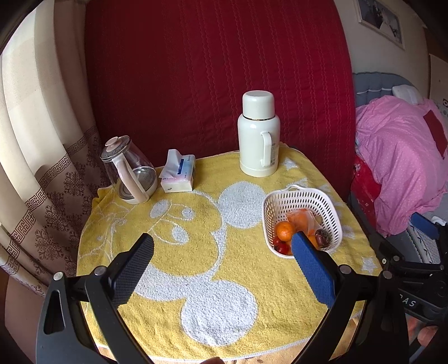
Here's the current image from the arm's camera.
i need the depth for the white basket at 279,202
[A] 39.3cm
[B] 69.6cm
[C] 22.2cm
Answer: [A]
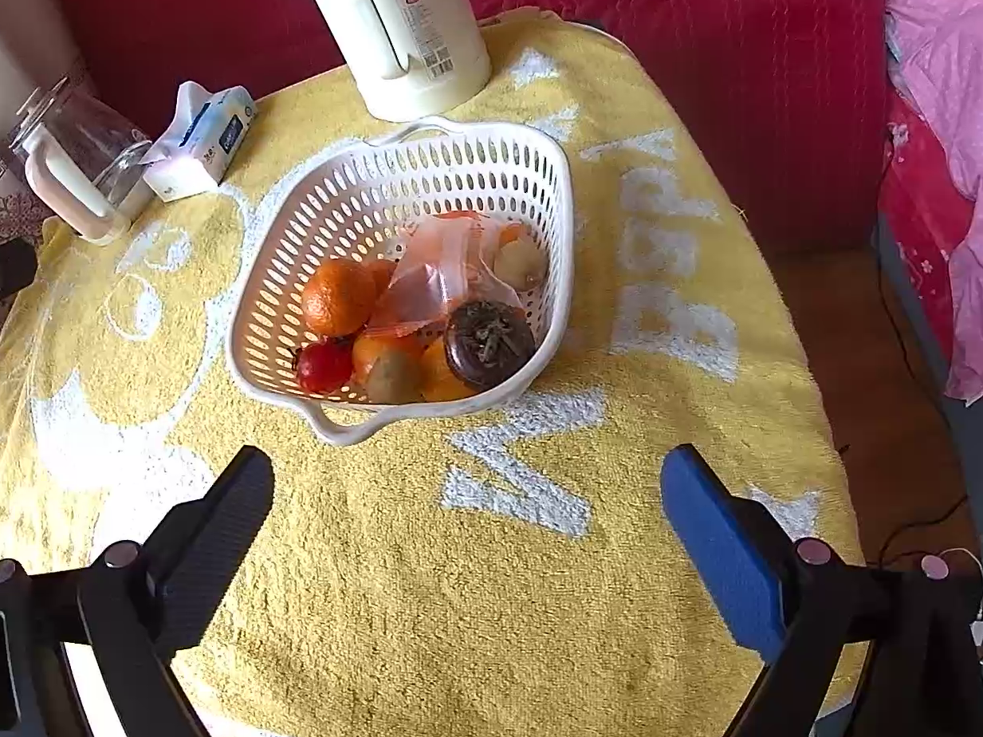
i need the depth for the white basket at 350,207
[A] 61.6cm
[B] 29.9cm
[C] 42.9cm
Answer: [B]
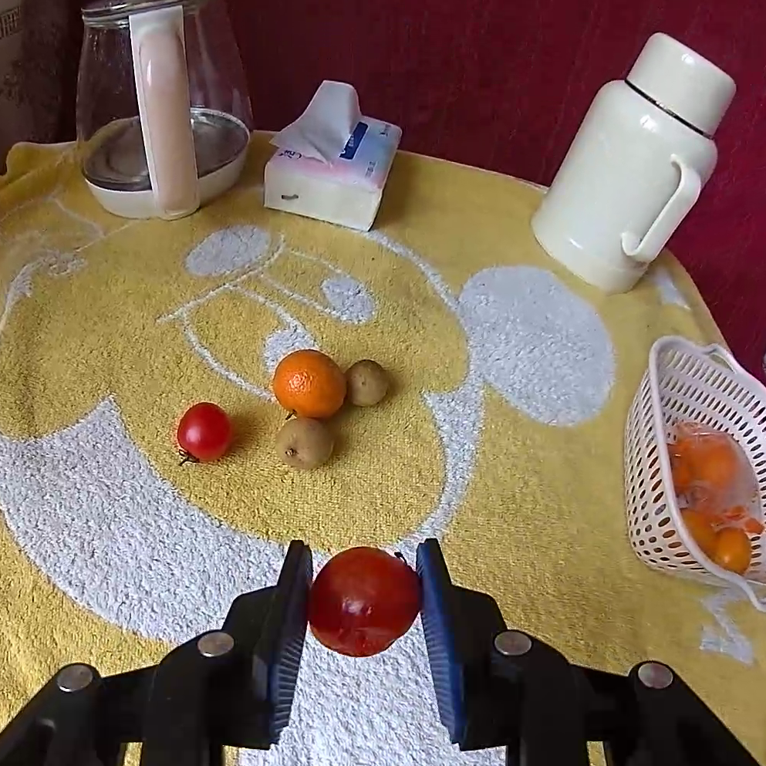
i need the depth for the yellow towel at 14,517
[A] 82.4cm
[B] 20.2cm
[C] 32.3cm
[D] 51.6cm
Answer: [B]
